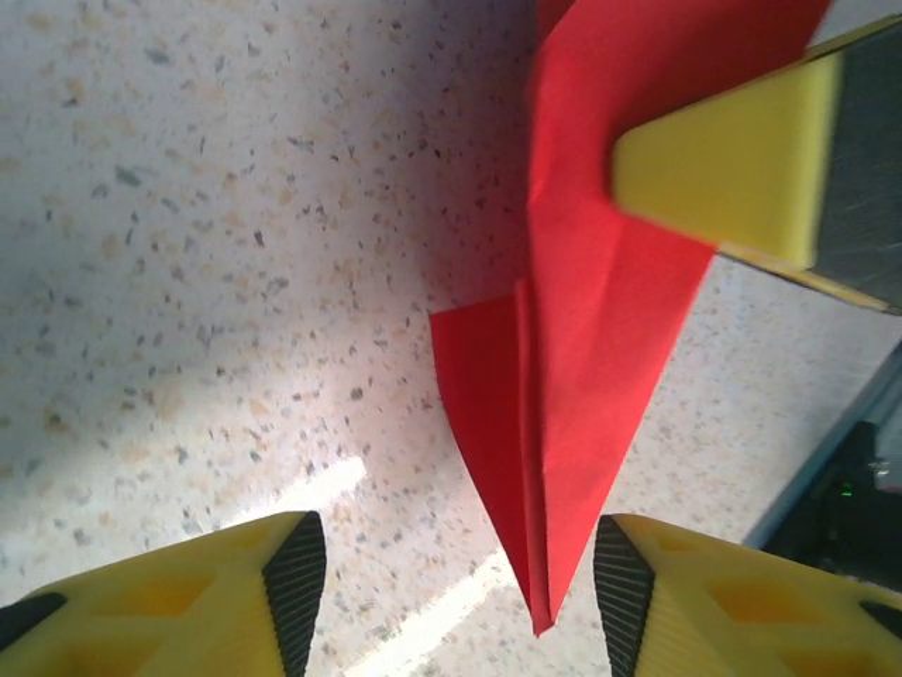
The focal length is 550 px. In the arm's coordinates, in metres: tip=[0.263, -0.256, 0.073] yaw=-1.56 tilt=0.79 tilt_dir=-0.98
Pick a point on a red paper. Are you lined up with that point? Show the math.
Red paper: at (550, 370)
Spot straight below the gripper: (300, 454)
Offset right in the picture ~ 0.035 m
Offset up in the picture ~ 0.025 m
Picture right, in the arm's axes = (cos(yaw), sin(yaw)) = (cos(-1.56), sin(-1.56)) = (0.011, -1.000)
Picture up, in the arm's axes = (-sin(yaw), cos(yaw)) = (1.000, 0.011)
Move = offset right * picture right + offset up * picture up = 0.035 * (0.011, -1.000) + 0.025 * (1.000, 0.011) = (0.025, -0.035) m
Target = tip + move = (0.263, -0.256) + (0.025, -0.035) = (0.288, -0.291) m
Distance to move = sqrt(0.025**2 + (-0.035)**2) = 0.043 m
Lined up (within 0.02 m)? 0.043 >= 0.02, so no
